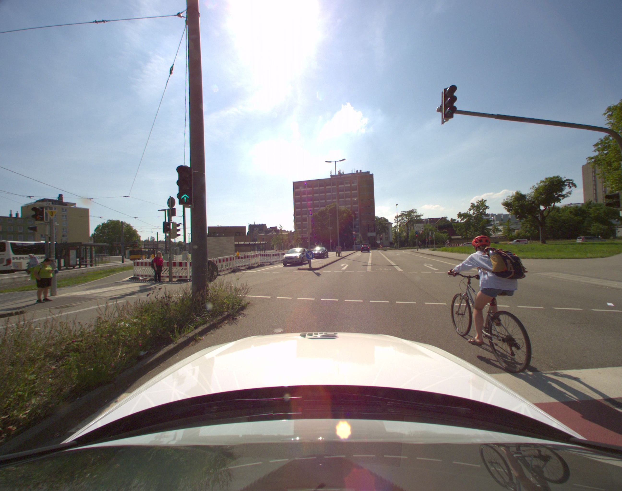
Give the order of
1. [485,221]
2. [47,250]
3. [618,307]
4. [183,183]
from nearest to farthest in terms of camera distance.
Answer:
[183,183] < [618,307] < [47,250] < [485,221]

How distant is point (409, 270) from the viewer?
1359cm

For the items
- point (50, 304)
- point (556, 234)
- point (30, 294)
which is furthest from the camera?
point (556, 234)

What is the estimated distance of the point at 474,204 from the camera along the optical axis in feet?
260

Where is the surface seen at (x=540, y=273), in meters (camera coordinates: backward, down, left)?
(-11.00, 1.39, -10.66)

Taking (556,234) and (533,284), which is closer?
(533,284)

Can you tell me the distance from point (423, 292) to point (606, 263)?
13.7 metres

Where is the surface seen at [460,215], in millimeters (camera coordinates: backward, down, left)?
(-79497, -9625, -49470)

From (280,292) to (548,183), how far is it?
49.5m

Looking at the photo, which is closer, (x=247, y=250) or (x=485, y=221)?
(x=247, y=250)

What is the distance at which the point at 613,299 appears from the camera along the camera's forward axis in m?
6.04

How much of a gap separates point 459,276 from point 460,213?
89.4 metres

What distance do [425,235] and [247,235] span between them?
2261 inches

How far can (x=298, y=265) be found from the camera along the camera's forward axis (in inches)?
743

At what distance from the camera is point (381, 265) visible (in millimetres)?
16600

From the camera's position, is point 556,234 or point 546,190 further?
point 556,234

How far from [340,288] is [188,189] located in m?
5.59

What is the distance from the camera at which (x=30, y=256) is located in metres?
23.6

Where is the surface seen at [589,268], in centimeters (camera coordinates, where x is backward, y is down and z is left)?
(-1130, 119, -1333)

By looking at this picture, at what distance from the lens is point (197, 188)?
5.22 m

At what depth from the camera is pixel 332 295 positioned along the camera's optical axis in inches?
283

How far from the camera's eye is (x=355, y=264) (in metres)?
18.4

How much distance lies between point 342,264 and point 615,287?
13331 mm
